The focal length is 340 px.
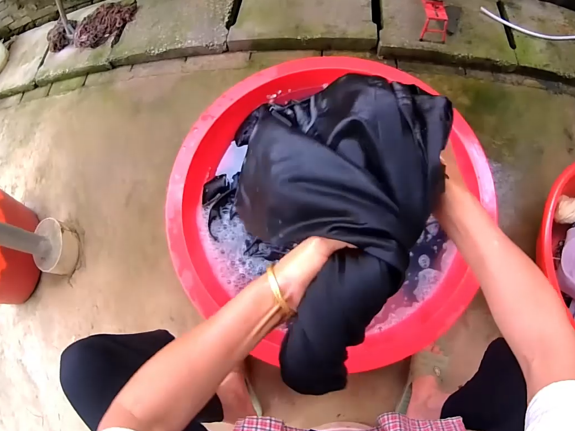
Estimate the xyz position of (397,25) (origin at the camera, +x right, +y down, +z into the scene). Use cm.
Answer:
(34.1, -62.8, 95.2)

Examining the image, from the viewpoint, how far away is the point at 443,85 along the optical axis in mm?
954

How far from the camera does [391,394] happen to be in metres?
0.727

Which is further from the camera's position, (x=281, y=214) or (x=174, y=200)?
(x=174, y=200)

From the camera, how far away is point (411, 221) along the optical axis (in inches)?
12.25

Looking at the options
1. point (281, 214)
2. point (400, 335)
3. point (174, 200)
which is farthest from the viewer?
point (174, 200)

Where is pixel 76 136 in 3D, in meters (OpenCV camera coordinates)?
(-0.795, -0.269, 1.066)

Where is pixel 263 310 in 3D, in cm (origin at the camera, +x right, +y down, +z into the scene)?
(-2.6, 9.2, 32.4)

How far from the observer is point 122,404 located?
263 millimetres

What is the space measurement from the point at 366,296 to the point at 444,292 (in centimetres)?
43.7

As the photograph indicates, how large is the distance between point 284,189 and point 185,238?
0.409m

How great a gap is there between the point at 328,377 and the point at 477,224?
0.777ft

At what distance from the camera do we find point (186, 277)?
0.665 metres

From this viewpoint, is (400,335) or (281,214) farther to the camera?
(400,335)

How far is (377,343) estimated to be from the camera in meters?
0.673

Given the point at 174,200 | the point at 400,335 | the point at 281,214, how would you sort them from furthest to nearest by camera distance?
the point at 174,200 → the point at 400,335 → the point at 281,214

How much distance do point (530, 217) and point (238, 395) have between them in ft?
2.945

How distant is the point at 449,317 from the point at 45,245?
1.050 m

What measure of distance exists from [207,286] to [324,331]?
16.40 inches

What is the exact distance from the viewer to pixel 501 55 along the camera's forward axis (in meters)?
0.914

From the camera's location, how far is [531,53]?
0.909m

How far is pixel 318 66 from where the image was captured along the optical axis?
0.839 metres
